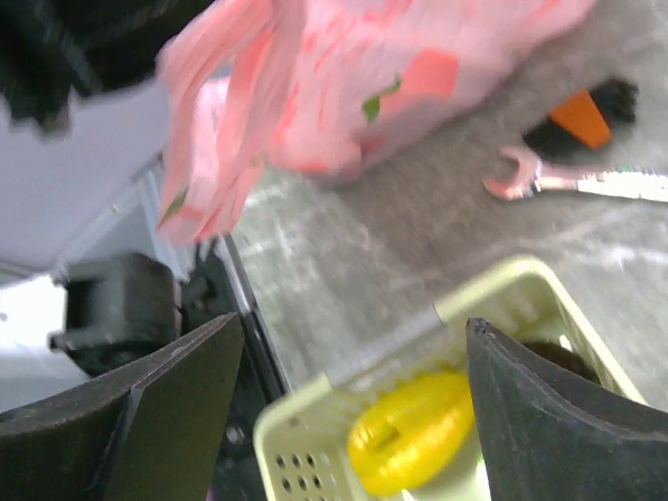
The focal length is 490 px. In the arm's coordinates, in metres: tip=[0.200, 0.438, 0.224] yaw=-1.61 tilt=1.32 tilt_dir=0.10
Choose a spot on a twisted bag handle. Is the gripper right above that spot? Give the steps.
Twisted bag handle: pixel (248, 30)
Spot straight below the gripper: (516, 408)
Error right in the picture ≈ -0.015 m
Error up in the picture ≈ 0.090 m
Picture right, in the arm's axes = (cos(yaw), sin(yaw)) = (cos(-1.61), sin(-1.61)) = (-0.039, -0.999)
Picture up, in the arm's axes = (-sin(yaw), cos(yaw)) = (0.999, -0.039)
Move = error right × picture right + error up × picture up = -0.015 × (-0.039, -0.999) + 0.090 × (0.999, -0.039) = (0.090, 0.011) m
Target = tip + move = (0.200, 0.438) + (0.090, 0.011) = (0.290, 0.449) m
Length of the move = √(0.090² + 0.011²) = 0.091 m
Lined up (within 0.02 m)? 0.091 ≥ 0.02, so no
